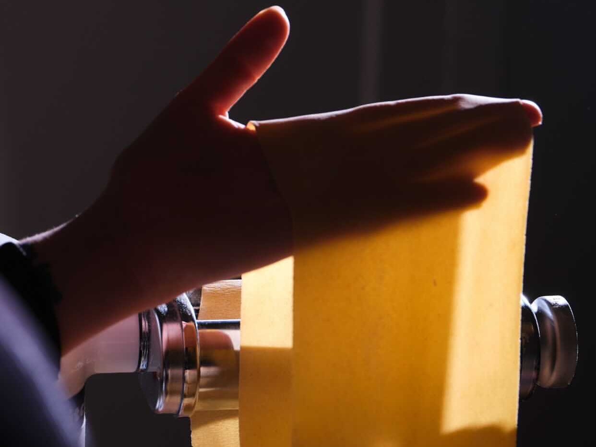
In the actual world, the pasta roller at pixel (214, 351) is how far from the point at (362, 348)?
Roughly 8.6 centimeters.
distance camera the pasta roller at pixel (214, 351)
It's about 42.4 centimeters away.
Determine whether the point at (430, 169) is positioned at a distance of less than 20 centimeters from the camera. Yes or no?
no
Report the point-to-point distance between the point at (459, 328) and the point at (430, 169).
Just about 6.6 centimeters.
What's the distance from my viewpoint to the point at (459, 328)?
It's roughly 37.2 centimeters from the lens.
